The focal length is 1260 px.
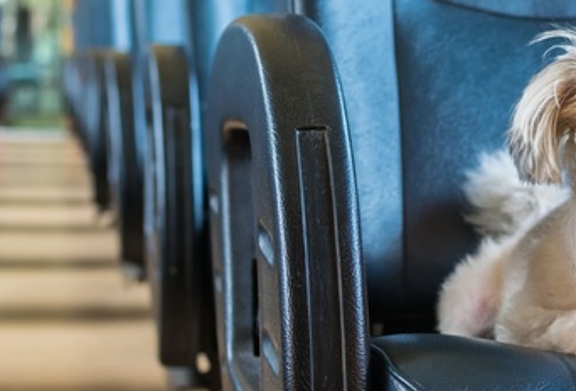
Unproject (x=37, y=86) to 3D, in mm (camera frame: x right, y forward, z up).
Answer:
(-3410, 17247, 1483)

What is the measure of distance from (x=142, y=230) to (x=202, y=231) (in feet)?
3.04

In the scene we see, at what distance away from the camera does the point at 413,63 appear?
146cm

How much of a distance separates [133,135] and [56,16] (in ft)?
51.7

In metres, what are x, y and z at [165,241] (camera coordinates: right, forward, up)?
(-0.19, 2.01, -0.07)

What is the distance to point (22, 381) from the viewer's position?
2.59 meters

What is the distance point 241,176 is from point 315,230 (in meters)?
0.37

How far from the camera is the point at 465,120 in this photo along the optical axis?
1472mm

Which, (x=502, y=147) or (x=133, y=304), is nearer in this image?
(x=502, y=147)

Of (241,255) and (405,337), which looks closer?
(405,337)

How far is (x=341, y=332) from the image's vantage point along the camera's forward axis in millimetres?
1008

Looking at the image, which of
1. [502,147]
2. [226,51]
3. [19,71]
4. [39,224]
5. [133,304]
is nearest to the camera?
[226,51]

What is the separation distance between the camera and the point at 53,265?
411cm

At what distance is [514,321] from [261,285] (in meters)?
0.25

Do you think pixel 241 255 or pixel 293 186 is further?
pixel 241 255

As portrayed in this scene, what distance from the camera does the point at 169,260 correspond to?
6.63ft

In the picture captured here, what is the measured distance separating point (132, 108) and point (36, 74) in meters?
15.0

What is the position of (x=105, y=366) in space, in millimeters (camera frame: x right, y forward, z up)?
(-393, 2735, -367)

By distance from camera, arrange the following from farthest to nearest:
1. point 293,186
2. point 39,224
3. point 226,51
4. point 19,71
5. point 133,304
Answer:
point 19,71 > point 39,224 > point 133,304 > point 226,51 > point 293,186

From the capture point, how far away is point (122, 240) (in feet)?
9.64

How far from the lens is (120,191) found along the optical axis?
112 inches

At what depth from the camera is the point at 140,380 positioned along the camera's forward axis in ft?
8.57
